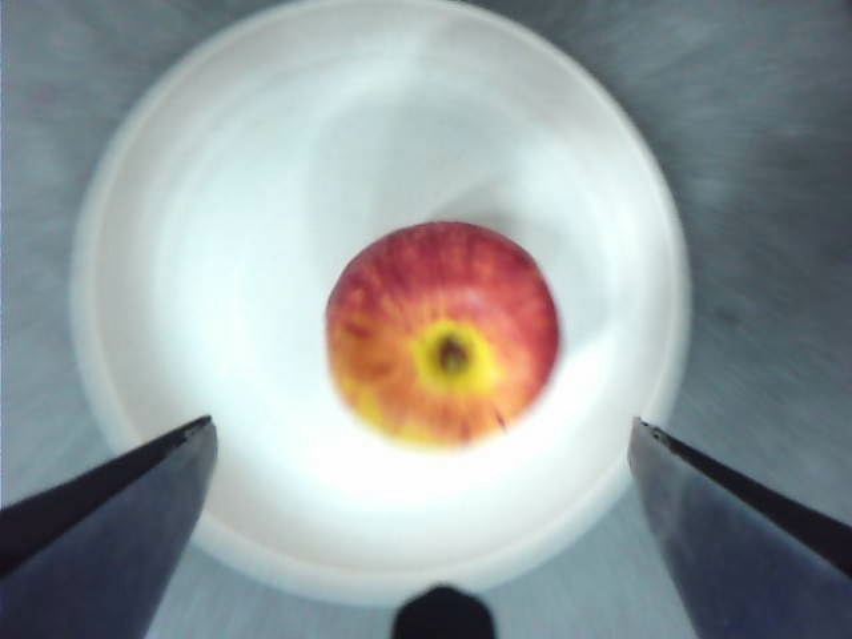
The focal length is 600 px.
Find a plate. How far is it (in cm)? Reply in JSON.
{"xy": [329, 125], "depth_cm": 20.9}
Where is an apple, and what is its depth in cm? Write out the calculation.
Position in the image: (442, 325)
Edge pixels: (328, 362), (554, 306)
Size in pixels = sqrt((554 - 328)**2 + (362 - 306)**2) = 233 px
True size ~ 6.3 cm
Depth = focal length * true size / size in pixels = 600 * 6.3 / 233 = 16.2 cm
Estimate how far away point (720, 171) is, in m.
0.211
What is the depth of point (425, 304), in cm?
15.3
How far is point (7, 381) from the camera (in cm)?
22.8
